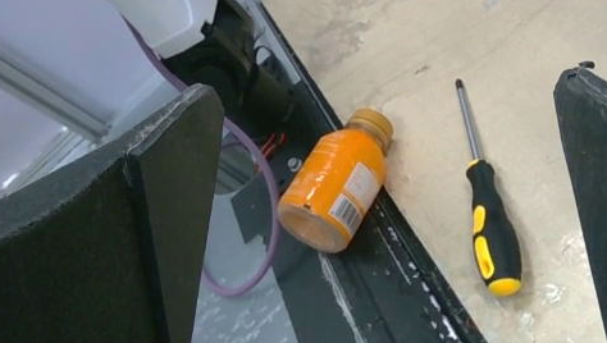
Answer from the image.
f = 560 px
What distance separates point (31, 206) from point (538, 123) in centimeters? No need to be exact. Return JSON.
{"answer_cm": 39}
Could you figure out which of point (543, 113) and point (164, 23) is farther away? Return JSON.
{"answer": "point (164, 23)"}
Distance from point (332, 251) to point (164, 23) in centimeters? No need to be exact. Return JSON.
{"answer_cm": 23}
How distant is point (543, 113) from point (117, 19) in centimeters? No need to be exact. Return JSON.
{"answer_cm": 60}
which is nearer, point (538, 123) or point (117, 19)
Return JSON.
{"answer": "point (538, 123)"}
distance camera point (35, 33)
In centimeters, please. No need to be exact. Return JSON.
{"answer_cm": 76}
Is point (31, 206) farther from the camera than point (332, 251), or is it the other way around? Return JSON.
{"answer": "point (332, 251)"}
